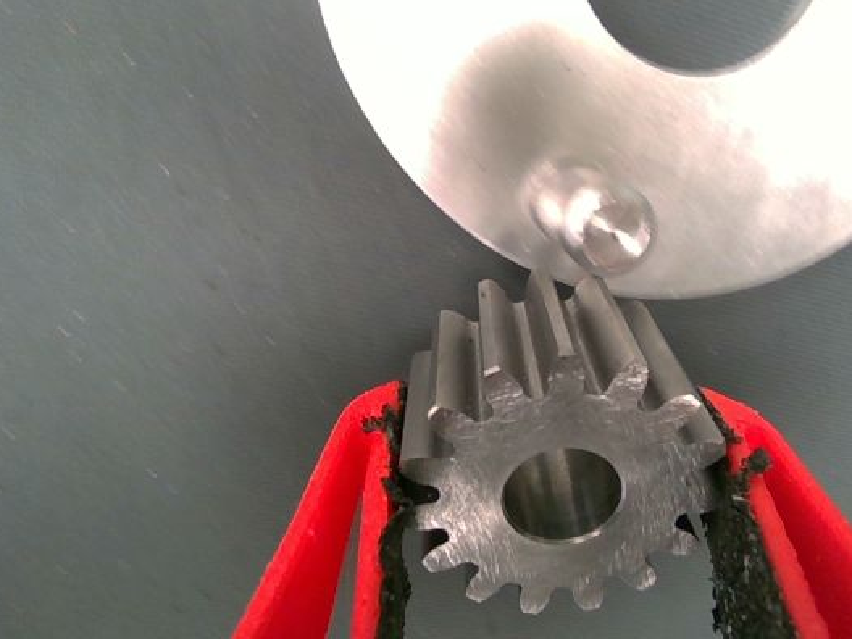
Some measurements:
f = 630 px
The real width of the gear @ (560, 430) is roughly 0.04 metres.
